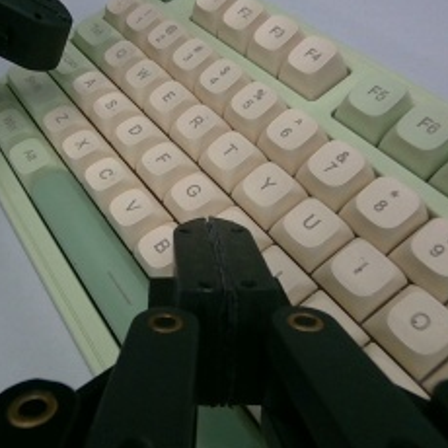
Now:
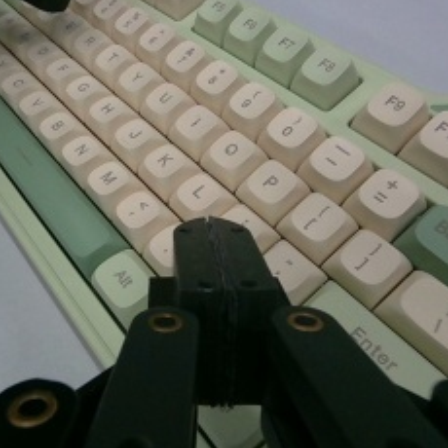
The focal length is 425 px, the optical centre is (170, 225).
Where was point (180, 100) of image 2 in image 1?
[334, 229]
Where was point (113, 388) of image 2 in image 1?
on the gripper
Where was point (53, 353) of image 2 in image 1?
out of view
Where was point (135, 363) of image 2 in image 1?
on the gripper
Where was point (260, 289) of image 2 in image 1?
on the gripper
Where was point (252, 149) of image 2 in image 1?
out of view
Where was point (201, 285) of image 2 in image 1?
on the gripper
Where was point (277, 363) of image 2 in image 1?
on the gripper
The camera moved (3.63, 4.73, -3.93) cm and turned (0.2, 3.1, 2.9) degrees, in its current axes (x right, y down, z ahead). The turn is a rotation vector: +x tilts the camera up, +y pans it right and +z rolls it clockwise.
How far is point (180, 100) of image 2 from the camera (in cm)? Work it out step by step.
Same point in image 1: (334, 229)
Lens distortion: small
Corrected for the turn = (334, 229) rotated by (-0.2, -3.1, -2.9) degrees = (308, 223)
Shift in x = 308 - 180 = 128 px
Pixels from centre = 308 - 170 = 138 px
Depth = (focal length × move right - pixels from centre × move ahead) / shift = (425 × 3.63 - 138 × (-3.93)) / 128 = (1542.75 - (-542.34)) / 128 = 2085.09 / 128 = 16.3 cm
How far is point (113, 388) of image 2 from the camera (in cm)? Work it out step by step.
Same point in image 1: it moves with the camera, so can't triangulate
Estimated depth ≈ 5.5 cm
